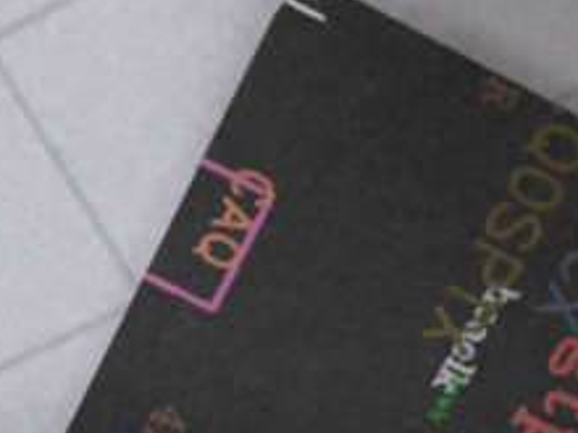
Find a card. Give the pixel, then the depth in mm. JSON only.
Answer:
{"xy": [471, 408], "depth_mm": 100}

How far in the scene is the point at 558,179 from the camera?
93mm

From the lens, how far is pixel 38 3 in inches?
3.74

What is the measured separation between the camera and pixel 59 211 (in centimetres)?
10.0

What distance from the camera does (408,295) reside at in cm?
9.8

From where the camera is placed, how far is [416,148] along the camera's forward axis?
94 millimetres

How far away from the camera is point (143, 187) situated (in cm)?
9.8

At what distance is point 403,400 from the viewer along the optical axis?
3.94 inches
